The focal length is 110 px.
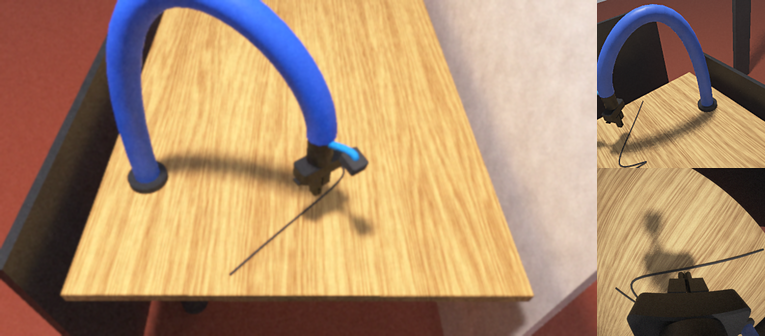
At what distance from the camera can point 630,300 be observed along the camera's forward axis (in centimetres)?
25.9

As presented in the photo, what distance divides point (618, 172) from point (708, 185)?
0.225m

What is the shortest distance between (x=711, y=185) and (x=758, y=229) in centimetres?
16.7

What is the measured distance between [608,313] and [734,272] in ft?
1.453

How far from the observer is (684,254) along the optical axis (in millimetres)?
233

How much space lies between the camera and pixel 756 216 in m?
0.640

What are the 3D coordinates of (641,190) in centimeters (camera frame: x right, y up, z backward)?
(-8.7, 13.9, -19.6)

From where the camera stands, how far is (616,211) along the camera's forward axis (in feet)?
0.666

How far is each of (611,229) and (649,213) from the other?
0.338ft

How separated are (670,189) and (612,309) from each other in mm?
400

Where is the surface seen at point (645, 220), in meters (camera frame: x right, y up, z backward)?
(-0.077, 0.068, -0.213)

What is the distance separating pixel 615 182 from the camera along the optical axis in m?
0.184

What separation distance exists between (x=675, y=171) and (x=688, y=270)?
0.234 m

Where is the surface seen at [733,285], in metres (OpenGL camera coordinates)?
(0.146, -0.093, -0.259)

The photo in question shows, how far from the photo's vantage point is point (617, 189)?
0.625ft

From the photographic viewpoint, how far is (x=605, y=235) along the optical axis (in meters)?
0.214

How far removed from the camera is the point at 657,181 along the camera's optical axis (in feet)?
0.633

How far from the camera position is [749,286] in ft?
0.868
